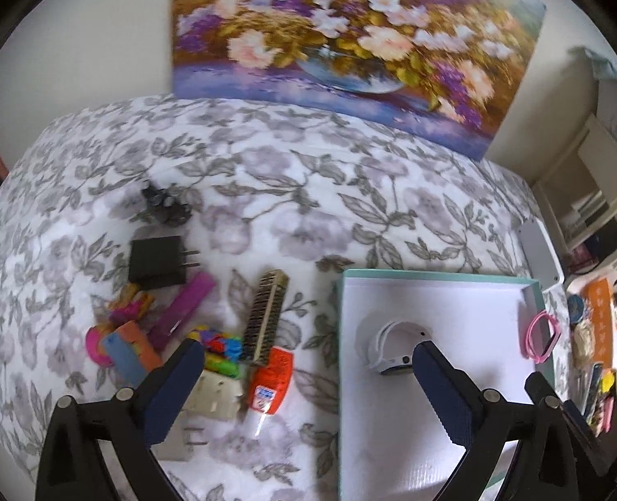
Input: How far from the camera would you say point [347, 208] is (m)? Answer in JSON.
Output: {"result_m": 0.270}
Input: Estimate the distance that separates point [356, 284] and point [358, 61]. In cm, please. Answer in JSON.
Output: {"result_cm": 32.9}
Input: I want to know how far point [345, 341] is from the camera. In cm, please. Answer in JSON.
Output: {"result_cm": 20.0}
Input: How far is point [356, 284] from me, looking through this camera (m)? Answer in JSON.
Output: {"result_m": 0.222}
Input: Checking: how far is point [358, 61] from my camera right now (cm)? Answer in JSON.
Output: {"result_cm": 29.6}
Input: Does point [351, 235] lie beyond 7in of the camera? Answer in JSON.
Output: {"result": true}
